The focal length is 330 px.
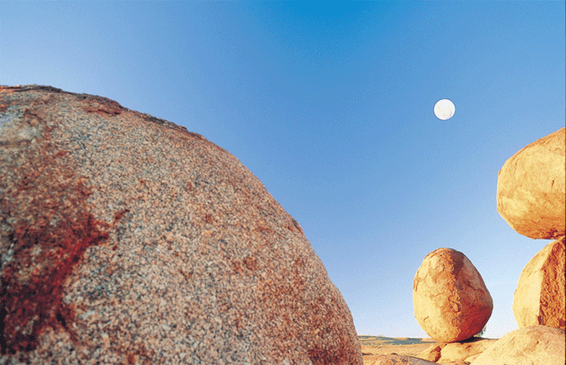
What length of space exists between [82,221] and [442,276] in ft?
48.1

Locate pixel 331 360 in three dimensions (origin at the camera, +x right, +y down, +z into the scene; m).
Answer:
(0.82, 3.01, 5.58)

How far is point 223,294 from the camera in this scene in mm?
5062

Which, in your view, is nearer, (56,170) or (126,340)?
(126,340)

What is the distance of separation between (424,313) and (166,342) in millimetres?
14248

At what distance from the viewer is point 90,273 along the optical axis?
436cm

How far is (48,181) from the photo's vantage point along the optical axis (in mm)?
4914

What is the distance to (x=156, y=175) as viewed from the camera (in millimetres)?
5922

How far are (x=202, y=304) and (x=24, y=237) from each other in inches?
98.5

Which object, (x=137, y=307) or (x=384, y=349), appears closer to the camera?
(x=137, y=307)

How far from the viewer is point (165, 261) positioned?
4.89m

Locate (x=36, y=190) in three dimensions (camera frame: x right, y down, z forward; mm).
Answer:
(-3559, 115, 4766)

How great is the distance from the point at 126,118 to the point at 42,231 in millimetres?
3179

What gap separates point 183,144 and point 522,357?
8679 millimetres

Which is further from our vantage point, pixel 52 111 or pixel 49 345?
pixel 52 111

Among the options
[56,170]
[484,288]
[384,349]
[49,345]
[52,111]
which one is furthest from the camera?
[384,349]

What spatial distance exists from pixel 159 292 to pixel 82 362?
112cm

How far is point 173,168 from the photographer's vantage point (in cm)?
629

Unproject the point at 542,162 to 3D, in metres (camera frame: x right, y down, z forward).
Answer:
(4.18, -0.33, 5.32)

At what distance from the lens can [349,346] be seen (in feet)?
20.0

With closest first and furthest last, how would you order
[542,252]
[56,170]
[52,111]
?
[56,170]
[52,111]
[542,252]

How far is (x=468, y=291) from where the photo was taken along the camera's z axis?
1435cm

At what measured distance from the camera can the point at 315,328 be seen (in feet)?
18.7
